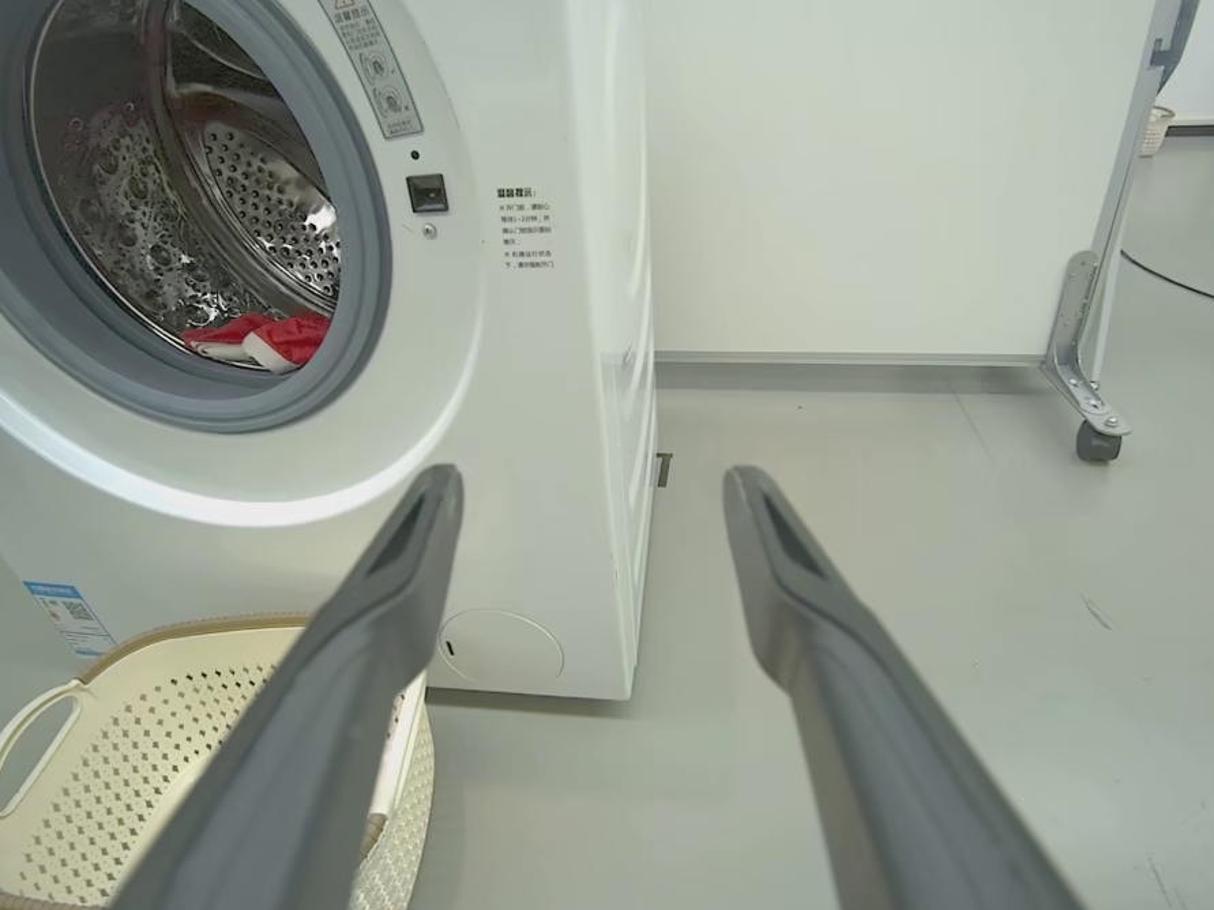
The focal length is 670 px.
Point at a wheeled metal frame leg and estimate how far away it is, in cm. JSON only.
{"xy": [1102, 433], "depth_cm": 82.6}
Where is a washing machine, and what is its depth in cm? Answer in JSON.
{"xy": [79, 147], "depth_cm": 56.9}
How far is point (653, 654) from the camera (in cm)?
67.2
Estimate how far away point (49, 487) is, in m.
0.538
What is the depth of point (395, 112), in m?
0.359
